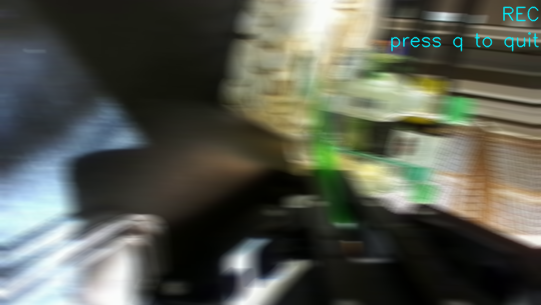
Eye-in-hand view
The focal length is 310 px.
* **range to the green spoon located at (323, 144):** 17.4 cm
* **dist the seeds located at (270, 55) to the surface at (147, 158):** 9.7 cm
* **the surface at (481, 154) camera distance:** 188.7 cm
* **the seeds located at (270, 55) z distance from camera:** 19.6 cm
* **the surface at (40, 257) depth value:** 12.3 cm
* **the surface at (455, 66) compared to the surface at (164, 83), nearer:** the surface at (164, 83)
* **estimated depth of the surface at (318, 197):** 13.3 cm
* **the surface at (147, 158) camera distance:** 16.3 cm
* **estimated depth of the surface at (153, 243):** 17.8 cm
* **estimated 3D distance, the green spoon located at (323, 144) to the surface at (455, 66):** 110.3 cm
